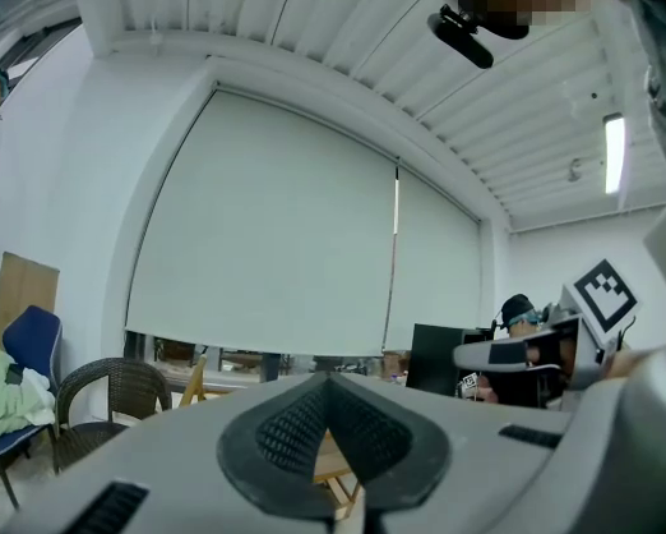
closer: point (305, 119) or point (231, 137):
Point (231, 137)
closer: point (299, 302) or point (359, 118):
Point (299, 302)
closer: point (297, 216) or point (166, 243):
Point (166, 243)
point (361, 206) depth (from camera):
1.57 m
